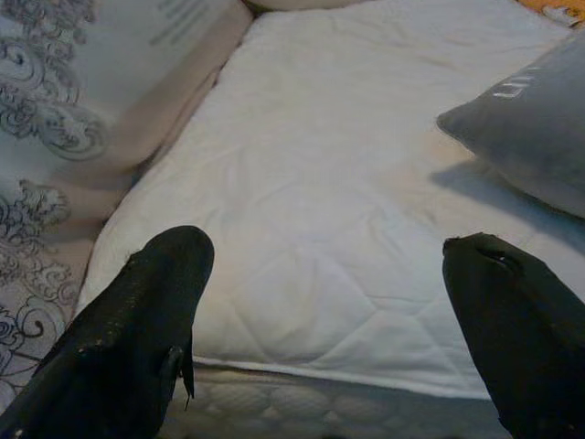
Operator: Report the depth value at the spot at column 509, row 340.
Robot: About 73 millimetres from the camera.
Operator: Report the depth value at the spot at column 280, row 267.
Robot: About 397 millimetres from the camera.
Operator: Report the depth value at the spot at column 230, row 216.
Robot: About 458 millimetres from the camera.
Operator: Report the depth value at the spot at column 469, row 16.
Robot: About 907 millimetres from the camera.
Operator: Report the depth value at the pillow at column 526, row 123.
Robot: About 340 millimetres from the camera.
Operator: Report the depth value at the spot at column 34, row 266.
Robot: About 376 millimetres from the camera.
